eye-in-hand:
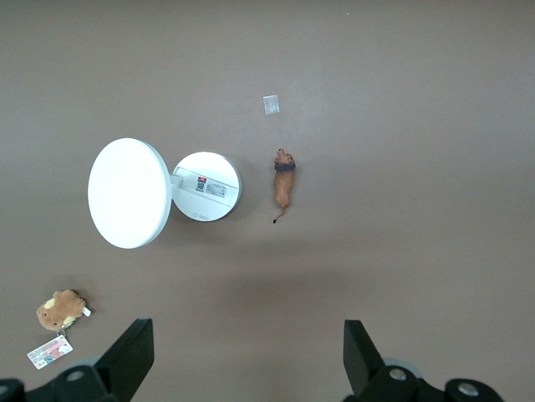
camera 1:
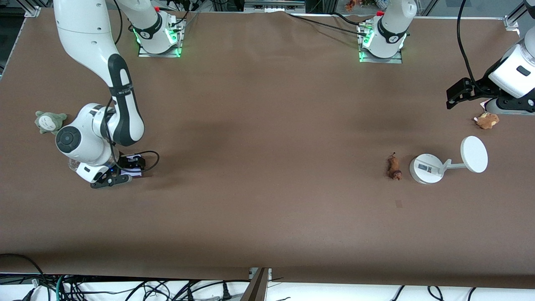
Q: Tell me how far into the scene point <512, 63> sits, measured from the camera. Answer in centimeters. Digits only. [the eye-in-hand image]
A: 53.5
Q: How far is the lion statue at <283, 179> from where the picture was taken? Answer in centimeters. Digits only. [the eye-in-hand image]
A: 51.9
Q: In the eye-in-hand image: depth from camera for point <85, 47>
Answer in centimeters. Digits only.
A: 56.1
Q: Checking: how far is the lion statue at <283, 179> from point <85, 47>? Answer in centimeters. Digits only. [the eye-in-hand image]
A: 41.8
